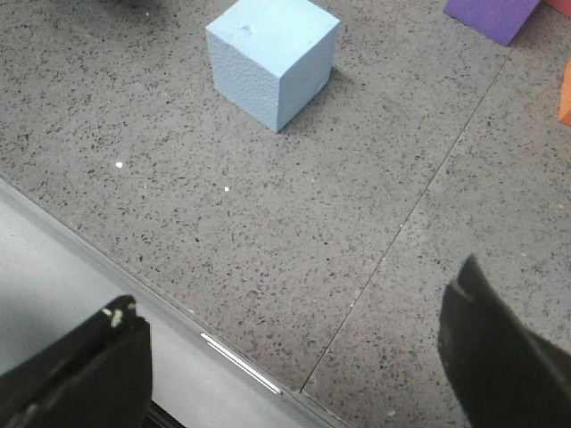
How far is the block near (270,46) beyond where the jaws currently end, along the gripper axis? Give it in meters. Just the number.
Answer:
0.183
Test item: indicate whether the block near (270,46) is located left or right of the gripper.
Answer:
left
